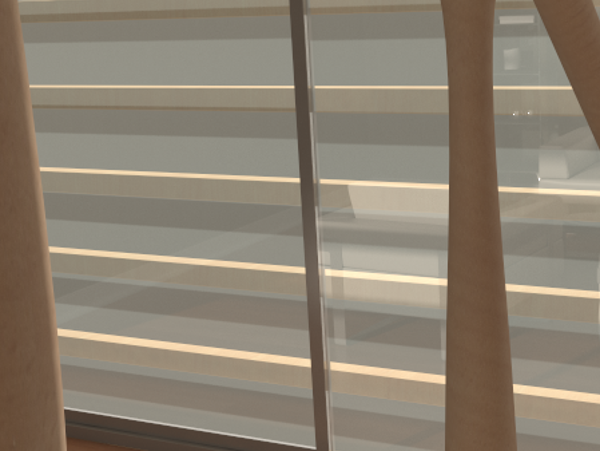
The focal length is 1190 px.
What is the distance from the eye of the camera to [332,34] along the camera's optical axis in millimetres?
3626

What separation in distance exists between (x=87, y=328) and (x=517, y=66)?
1.95m

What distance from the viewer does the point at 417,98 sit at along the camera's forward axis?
3.53 meters

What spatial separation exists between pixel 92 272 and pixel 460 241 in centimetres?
371

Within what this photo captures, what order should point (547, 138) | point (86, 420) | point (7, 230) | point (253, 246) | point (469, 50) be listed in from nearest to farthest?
point (7, 230) < point (469, 50) < point (547, 138) < point (253, 246) < point (86, 420)

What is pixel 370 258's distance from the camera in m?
3.72

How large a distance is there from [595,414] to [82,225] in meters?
1.95

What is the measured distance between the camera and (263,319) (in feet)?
13.2

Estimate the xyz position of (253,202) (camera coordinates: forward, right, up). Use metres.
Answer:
(3.93, -0.15, 0.08)

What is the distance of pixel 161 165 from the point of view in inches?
161

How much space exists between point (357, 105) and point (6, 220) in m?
3.31

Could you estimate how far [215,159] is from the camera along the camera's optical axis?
3.97 metres

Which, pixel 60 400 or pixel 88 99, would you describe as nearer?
pixel 60 400

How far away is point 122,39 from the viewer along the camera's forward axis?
406cm

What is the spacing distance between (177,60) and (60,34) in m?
0.49

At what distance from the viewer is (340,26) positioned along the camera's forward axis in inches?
142

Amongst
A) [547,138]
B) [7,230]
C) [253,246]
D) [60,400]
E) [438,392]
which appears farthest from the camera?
[253,246]

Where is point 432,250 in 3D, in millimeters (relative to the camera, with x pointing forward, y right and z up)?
(3607, 405, -78)

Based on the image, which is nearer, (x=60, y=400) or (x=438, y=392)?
(x=60, y=400)

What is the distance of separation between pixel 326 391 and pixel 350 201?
2.16 ft

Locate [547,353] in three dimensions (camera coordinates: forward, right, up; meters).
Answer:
(3.49, 0.73, -0.38)

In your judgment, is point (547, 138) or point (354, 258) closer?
point (547, 138)

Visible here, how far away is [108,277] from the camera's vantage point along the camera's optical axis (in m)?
4.32
